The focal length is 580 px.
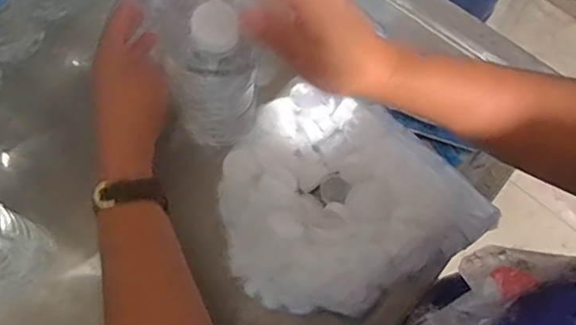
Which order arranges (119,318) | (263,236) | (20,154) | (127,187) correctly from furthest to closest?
1. (20,154)
2. (263,236)
3. (127,187)
4. (119,318)

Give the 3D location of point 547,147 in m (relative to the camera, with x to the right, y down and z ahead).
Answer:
(0.175, -0.010, 0.395)

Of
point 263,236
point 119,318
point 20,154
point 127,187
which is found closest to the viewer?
point 119,318

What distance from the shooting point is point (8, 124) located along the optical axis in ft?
1.841

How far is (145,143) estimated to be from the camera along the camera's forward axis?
43.8 cm

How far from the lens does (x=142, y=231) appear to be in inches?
15.67

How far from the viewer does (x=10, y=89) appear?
22.06 inches

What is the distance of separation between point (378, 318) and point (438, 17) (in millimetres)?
313

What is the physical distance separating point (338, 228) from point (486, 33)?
0.270 metres

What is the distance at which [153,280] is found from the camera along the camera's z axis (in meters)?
0.381

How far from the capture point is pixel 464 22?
606mm

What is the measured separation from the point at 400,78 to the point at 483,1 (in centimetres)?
112.2

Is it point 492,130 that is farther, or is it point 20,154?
point 20,154

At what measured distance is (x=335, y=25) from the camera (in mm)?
368

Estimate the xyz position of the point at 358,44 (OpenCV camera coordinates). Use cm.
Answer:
(4.5, -7.5, 37.2)

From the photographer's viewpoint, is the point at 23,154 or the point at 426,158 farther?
the point at 23,154

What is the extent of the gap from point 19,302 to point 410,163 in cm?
36.3

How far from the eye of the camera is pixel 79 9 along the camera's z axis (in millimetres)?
590

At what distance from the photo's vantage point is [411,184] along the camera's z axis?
0.490m

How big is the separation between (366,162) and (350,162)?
0.054ft

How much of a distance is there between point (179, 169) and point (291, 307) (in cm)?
25.8

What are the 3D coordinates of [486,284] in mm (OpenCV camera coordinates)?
(118, 72, 347)

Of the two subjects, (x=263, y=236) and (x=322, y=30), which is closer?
(x=322, y=30)
